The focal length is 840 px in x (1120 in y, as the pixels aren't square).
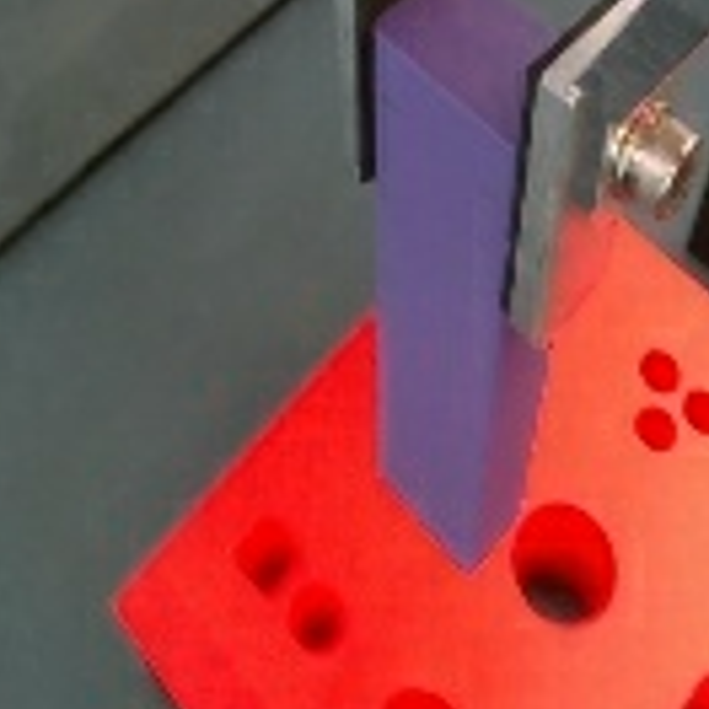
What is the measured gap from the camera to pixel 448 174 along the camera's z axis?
14.0 cm

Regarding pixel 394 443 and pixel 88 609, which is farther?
pixel 88 609

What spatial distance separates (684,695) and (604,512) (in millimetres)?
54

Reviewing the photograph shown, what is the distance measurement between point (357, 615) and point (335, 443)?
0.051 m

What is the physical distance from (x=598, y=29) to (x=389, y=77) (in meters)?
0.038

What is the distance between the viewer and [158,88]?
1.502 ft

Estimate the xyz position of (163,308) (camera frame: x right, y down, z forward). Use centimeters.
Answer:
(-9.0, -1.6, 40.9)

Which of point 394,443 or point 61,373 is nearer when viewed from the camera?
point 394,443

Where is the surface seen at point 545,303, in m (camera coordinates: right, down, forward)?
(0.030, -0.006, 0.132)

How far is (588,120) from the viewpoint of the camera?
113 millimetres

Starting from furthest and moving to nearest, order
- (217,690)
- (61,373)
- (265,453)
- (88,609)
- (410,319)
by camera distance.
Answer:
(61,373), (88,609), (265,453), (217,690), (410,319)

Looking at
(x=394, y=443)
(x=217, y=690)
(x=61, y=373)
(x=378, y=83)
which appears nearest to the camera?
(x=378, y=83)

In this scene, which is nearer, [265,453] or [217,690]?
[217,690]

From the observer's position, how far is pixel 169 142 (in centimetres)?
45.5

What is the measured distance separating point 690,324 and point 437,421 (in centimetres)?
18.8

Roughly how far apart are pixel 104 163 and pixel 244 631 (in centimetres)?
23.9

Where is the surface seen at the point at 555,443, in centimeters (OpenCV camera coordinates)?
(7.5, 2.5, 30.9)

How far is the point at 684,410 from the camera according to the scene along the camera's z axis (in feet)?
1.045

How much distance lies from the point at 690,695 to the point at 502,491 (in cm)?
13.8

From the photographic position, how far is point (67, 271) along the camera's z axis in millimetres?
422

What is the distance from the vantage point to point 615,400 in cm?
31.5

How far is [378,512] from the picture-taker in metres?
0.301

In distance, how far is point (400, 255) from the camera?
16.2 centimetres
